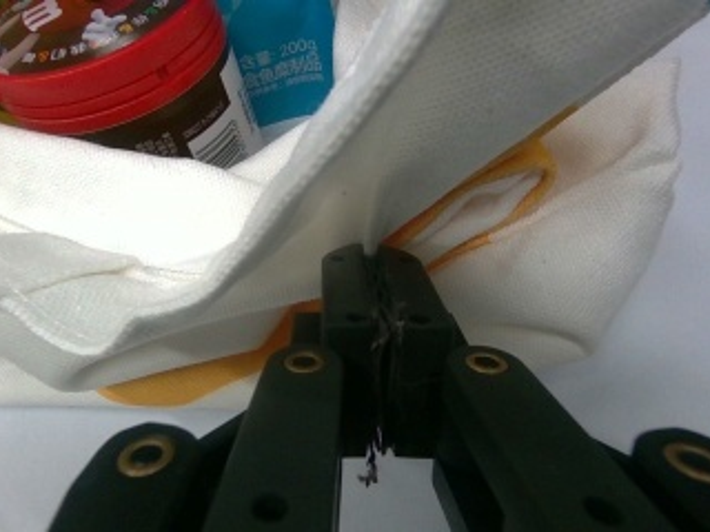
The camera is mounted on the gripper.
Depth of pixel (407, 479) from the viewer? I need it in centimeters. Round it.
12 cm
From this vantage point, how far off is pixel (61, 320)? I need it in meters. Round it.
0.09 m
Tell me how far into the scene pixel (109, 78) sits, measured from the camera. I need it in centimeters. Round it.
10 cm
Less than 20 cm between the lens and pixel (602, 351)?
Yes
